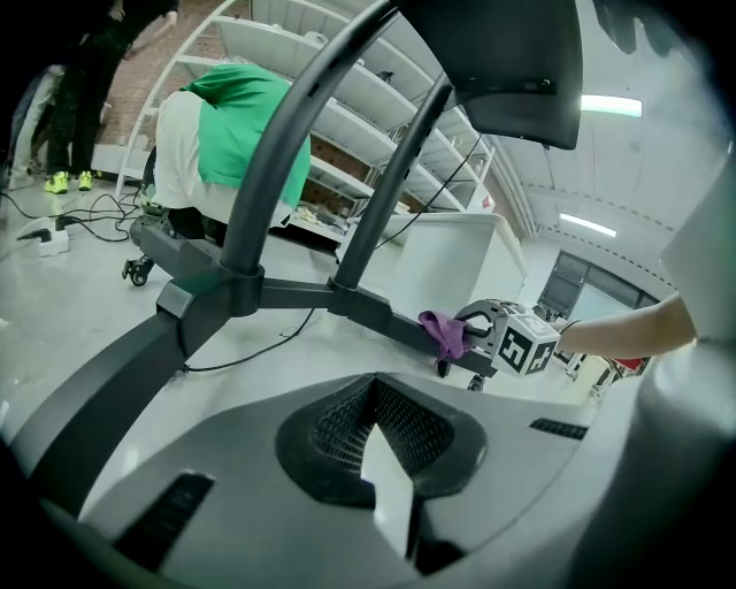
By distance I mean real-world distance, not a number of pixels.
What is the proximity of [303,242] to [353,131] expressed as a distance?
98.3 cm

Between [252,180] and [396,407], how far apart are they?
0.244m

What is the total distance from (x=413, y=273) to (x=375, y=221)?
0.936 feet

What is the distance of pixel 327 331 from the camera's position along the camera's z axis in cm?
41.3

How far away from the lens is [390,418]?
88mm

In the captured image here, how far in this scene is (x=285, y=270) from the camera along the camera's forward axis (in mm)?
646

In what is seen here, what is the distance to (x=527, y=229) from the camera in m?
3.641

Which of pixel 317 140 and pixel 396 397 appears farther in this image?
pixel 317 140

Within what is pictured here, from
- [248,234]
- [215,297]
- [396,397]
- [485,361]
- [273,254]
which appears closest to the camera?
[396,397]

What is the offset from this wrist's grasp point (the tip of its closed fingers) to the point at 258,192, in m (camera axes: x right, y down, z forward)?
(-0.131, -0.161, 0.047)

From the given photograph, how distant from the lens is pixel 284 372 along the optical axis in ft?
0.828

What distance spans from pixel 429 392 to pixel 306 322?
1.169 ft

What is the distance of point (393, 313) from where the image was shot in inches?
14.10

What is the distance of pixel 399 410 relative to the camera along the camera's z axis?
8.2 centimetres

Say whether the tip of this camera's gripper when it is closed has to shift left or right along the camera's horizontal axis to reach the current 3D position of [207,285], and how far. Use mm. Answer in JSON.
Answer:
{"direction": "left", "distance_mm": 175}

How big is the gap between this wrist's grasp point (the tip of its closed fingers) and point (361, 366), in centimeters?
26.8

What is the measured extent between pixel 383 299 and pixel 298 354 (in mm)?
199

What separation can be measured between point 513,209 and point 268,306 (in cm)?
506.9

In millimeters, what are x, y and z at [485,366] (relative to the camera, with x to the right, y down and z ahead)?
(276, 182, 352)

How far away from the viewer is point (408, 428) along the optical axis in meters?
0.074

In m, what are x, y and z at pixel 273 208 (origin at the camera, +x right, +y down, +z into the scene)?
(-0.116, -0.098, 0.181)

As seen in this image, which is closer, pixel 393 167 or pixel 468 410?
pixel 468 410

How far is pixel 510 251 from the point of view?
1.432ft

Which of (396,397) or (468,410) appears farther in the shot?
(396,397)

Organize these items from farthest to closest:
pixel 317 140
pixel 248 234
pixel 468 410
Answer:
1. pixel 317 140
2. pixel 248 234
3. pixel 468 410

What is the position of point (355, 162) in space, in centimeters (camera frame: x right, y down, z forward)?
(-15.2, -135.4, 159.5)

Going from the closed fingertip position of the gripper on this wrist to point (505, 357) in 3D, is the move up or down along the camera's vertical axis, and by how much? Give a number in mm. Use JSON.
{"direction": "down", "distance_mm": 49}
